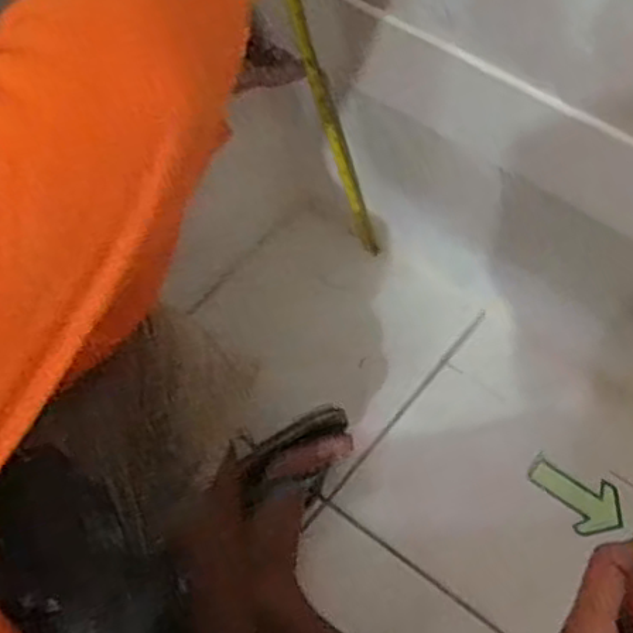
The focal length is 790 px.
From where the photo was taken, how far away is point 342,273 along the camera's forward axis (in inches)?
42.92

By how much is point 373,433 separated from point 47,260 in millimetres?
656

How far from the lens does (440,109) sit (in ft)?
2.311

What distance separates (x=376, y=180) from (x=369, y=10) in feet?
0.855

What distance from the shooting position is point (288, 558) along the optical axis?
81.0 cm

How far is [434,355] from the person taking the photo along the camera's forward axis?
0.969m

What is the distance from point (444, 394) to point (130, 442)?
14.76 inches

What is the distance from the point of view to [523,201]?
28.33 inches

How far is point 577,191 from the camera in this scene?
0.644 m

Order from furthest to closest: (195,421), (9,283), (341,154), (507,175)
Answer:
(341,154) > (195,421) > (507,175) > (9,283)

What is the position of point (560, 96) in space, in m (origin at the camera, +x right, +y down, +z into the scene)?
(0.181, -0.163, 0.578)

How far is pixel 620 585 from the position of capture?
1.189 ft

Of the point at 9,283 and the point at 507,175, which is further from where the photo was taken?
the point at 507,175

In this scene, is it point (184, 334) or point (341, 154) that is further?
point (341, 154)

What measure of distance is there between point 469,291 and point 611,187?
37.8 centimetres

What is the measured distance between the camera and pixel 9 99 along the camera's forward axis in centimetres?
34.1

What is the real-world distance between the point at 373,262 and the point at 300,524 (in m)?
0.378

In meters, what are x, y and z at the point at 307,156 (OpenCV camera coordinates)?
(-0.003, -0.202, 1.064)

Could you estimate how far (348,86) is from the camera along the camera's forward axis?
0.796 meters

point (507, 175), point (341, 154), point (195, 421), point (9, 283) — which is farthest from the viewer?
point (341, 154)

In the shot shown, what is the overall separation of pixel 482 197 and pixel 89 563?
0.479m

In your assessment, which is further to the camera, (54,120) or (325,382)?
(325,382)

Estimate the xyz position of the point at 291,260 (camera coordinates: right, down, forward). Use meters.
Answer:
(-0.025, -0.072, 1.105)
